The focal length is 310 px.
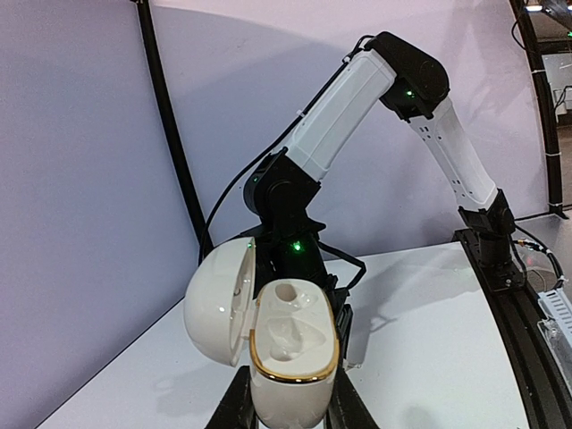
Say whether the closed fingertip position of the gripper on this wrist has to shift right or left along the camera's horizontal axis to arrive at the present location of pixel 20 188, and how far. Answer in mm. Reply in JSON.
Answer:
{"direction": "left", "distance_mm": 500}

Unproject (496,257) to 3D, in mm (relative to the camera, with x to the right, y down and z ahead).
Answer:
(389, 75, 453)

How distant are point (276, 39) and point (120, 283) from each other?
28.17 inches

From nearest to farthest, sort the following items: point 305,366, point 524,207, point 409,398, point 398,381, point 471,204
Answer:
point 305,366 → point 409,398 → point 398,381 → point 471,204 → point 524,207

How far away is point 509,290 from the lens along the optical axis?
0.39m

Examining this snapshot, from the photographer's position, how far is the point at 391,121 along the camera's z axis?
2.201 ft

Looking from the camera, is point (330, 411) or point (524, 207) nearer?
point (330, 411)

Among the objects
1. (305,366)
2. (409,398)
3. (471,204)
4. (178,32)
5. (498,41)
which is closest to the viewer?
(305,366)

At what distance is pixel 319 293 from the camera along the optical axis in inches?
3.47

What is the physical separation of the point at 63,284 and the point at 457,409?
2.244 feet

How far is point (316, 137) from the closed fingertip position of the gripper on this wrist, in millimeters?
270

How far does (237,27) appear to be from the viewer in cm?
72.2

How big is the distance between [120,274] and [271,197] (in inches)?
20.79

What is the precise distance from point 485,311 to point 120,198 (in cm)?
78.8

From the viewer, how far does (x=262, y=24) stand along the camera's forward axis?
27.50 inches

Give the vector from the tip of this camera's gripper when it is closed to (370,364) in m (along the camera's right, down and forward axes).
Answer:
(0.122, 0.149, 0.283)

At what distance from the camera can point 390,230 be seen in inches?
29.67

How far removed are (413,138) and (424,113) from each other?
0.33 meters

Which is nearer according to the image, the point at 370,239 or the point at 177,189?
the point at 370,239

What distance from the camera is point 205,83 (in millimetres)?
806

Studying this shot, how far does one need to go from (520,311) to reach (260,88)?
0.75 m

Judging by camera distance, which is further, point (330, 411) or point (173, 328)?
point (173, 328)

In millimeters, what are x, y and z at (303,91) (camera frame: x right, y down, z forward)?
(60, -311, 723)

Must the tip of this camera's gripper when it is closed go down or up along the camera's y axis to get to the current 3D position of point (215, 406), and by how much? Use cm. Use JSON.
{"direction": "down", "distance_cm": 21.1}

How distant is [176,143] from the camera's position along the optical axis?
2.874ft

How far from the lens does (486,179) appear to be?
1.332 feet

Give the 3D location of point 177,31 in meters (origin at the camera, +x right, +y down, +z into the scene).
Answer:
(-0.310, -0.559, 0.780)
